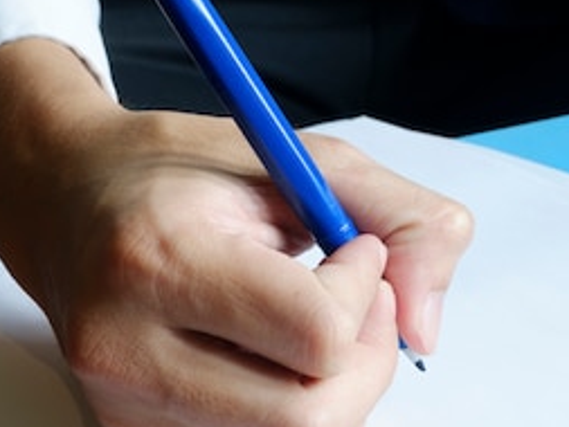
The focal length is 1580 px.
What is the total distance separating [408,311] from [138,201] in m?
0.08

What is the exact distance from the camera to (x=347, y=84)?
904 mm

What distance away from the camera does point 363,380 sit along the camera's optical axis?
0.43m

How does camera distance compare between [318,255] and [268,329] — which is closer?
[268,329]

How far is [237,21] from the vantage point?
893 mm

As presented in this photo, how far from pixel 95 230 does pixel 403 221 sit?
0.29ft

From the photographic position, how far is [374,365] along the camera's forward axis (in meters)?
0.43

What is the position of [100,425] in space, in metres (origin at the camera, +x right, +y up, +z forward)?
(-0.05, -0.06, 0.47)

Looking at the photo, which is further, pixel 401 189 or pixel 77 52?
pixel 77 52

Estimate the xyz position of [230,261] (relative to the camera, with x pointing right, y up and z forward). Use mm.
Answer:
(-14, -13, 423)

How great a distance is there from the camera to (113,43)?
2.80 ft

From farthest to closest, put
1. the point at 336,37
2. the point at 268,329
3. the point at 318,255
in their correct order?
1. the point at 336,37
2. the point at 318,255
3. the point at 268,329

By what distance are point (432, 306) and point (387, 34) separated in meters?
0.46

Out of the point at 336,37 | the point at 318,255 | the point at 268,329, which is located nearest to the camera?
the point at 268,329

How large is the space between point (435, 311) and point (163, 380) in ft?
0.27

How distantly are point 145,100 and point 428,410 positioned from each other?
0.39m

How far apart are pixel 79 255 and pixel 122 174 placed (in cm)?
3

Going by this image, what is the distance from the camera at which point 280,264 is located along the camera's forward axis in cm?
42

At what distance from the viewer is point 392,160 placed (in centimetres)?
60

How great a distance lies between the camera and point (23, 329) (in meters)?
0.52

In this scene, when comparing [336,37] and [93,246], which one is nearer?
[93,246]

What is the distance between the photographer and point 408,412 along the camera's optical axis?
1.52 feet

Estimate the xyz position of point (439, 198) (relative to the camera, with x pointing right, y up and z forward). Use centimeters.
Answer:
(5, 0, 47)
